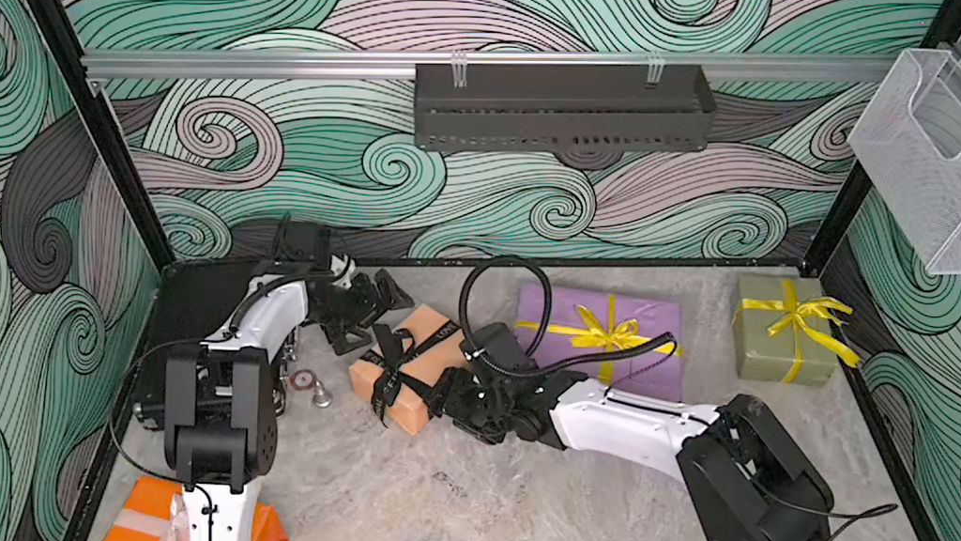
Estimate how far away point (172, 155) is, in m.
1.114
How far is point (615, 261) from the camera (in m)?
1.278
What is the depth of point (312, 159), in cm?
112.2
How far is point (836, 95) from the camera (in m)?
1.032
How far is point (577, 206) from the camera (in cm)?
120.7
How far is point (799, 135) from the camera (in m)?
1.090
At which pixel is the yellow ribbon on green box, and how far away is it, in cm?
(802, 317), 106.2 cm
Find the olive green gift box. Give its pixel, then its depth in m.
(784, 327), 1.054 m
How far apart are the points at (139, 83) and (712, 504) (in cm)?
96.5
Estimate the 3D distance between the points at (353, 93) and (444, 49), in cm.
15.7
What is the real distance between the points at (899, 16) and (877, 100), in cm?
11.4
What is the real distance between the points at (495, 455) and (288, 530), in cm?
30.5
